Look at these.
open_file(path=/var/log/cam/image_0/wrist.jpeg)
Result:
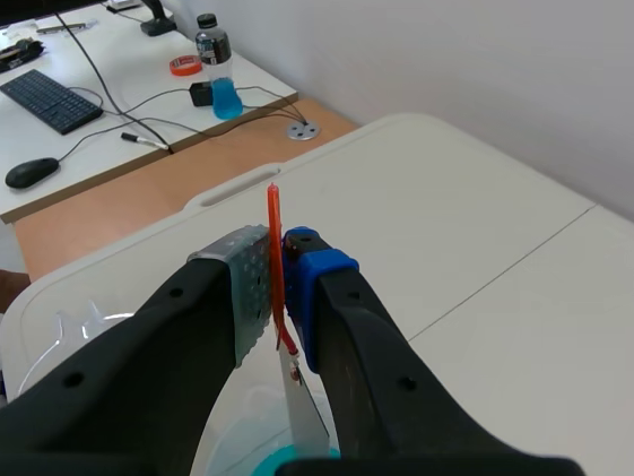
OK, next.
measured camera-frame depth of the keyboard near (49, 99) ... 43.8 in
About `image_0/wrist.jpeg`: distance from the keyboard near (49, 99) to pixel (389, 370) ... 51.5 in
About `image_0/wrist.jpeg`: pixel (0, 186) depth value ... 35.3 in
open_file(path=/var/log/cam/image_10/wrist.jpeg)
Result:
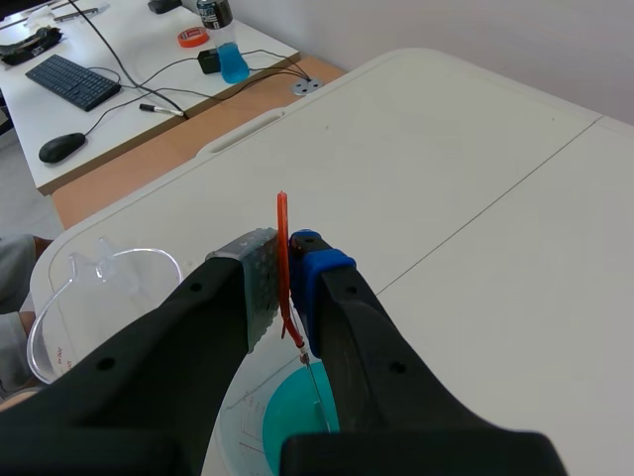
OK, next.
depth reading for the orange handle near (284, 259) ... 4.8 in
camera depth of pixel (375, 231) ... 14.1 in
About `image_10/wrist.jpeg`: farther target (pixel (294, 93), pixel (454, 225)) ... pixel (294, 93)
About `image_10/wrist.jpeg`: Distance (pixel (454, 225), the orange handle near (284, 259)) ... 10.3 in
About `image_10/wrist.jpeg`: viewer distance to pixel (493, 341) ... 11.1 in
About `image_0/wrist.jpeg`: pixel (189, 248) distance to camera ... 17.8 in
